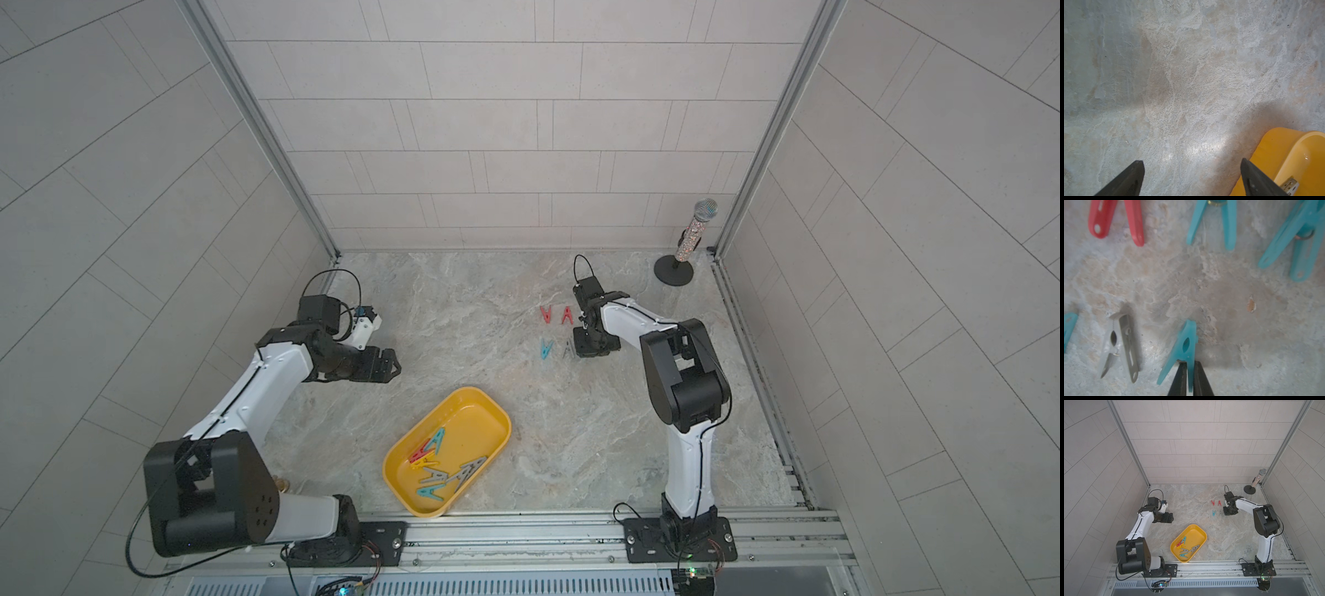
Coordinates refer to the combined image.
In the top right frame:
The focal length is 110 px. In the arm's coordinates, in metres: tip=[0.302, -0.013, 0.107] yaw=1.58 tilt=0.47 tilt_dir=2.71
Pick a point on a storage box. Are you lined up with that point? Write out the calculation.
Storage box: at (1279, 143)
Spot straight below the gripper: (1182, 128)
Error right in the image ≈ 0.155 m
Error up in the image ≈ -0.022 m
Image right, in the arm's axes = (cos(yaw), sin(yaw)) = (cos(1.58), sin(1.58)) = (-0.009, 1.000)
Image up, in the arm's axes = (-sin(yaw), cos(yaw)) = (-1.000, -0.009)
Move = error right * image right + error up * image up = 0.155 * (-0.009, 1.000) + (-0.022) * (-1.000, -0.009) = (0.021, 0.155) m
Target = tip + move = (0.302, -0.013) + (0.021, 0.155) = (0.323, 0.142) m
Distance to move = sqrt(0.021^2 + 0.155^2) = 0.156 m
Lined up (within 0.02 m)? 0.156 >= 0.02, so no
